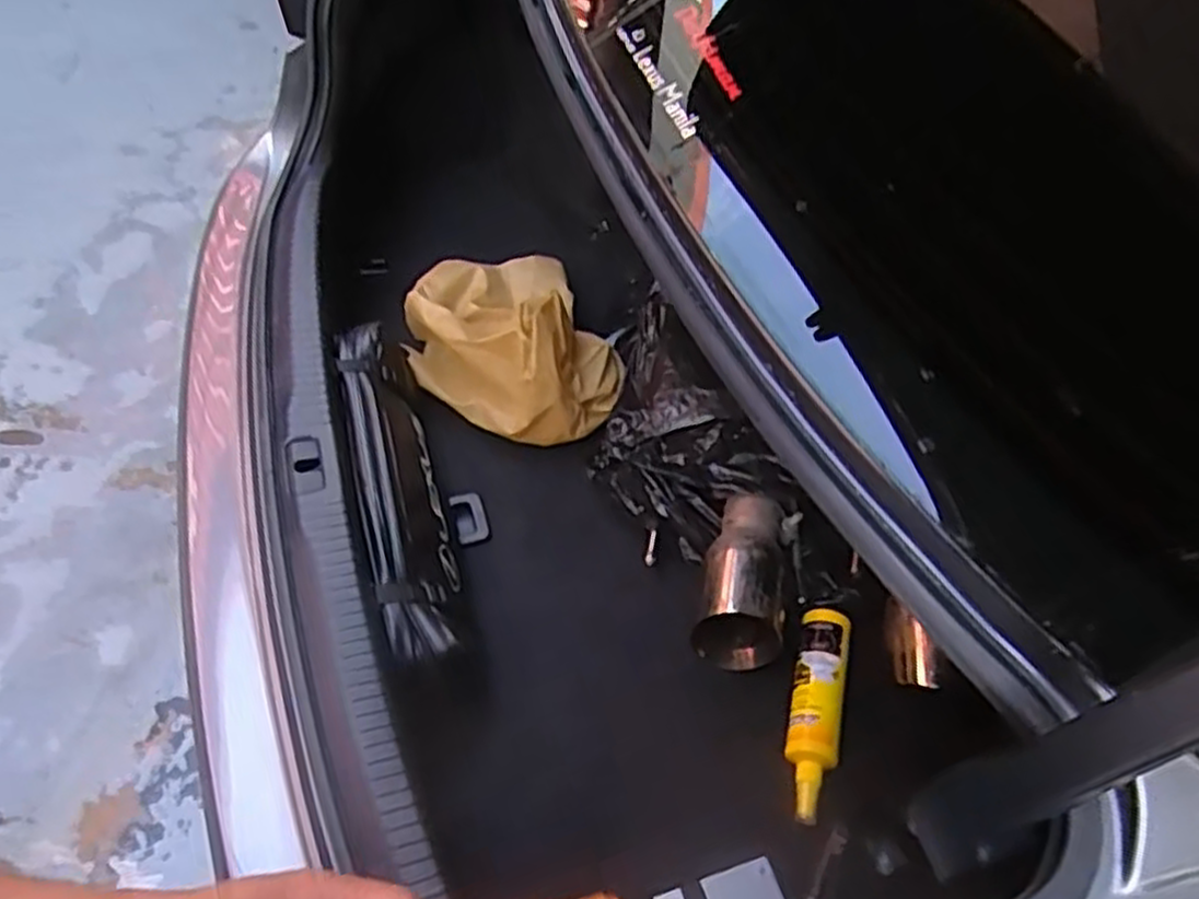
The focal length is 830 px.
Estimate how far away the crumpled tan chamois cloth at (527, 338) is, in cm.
113.8
